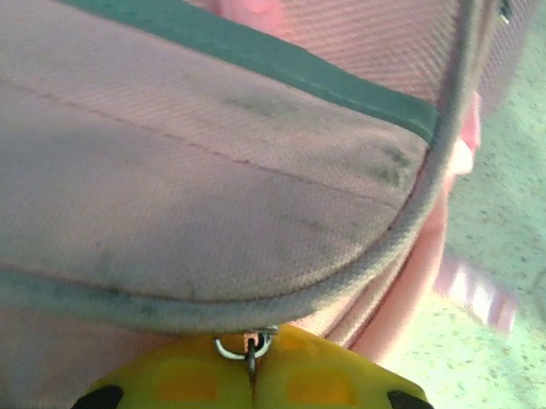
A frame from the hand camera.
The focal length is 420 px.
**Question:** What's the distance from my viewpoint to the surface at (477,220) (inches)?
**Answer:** 11 inches

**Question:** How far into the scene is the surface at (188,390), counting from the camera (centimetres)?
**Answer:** 6 centimetres

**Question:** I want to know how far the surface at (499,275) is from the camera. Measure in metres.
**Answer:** 0.27 metres

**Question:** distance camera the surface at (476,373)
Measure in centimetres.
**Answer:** 26 centimetres

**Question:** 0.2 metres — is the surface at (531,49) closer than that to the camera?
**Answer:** No

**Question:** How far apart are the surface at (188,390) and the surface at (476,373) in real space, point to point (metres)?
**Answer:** 0.25 metres

